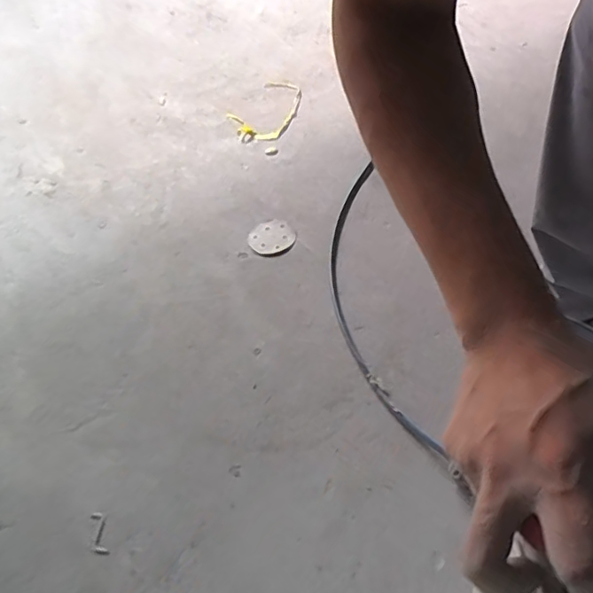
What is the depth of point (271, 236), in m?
1.364
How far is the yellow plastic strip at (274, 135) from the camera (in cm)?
173.0
